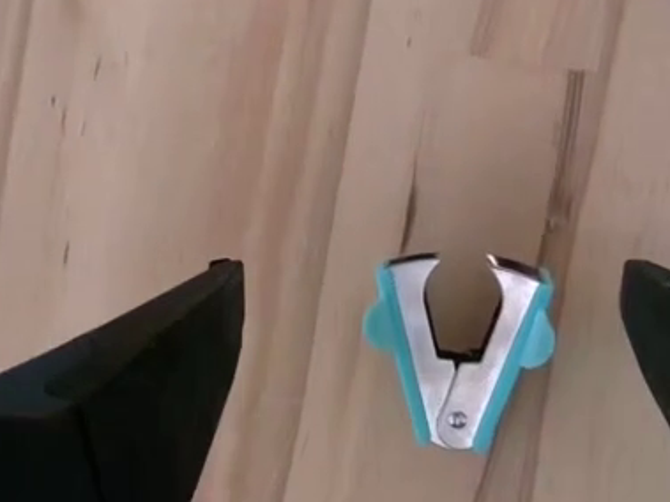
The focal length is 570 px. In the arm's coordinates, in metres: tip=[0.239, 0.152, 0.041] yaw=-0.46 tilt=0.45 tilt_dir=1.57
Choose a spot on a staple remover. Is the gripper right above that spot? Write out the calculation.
Staple remover: at (483, 379)
Where the gripper would land: (466, 268)
Gap right in the picture ≈ 0.006 m
Gap up in the picture ≈ -0.027 m
Picture right, in the arm's axes = (cos(yaw), sin(yaw)) = (cos(-0.46), sin(-0.46)) = (0.896, -0.444)
Picture up, in the arm's axes = (-sin(yaw), cos(yaw)) = (0.444, 0.896)
Move = gap right × picture right + gap up × picture up = 0.006 × (0.896, -0.444) + (-0.027) × (0.444, 0.896) = (-0.007, -0.027) m
Goal = tip + move = (0.239, 0.152) + (-0.007, -0.027) = (0.232, 0.125) m
Length of the move = √((-0.007)² + (-0.027)²) = 0.028 m
Lined up (within 0.02 m)? 0.028 ≥ 0.02, so no
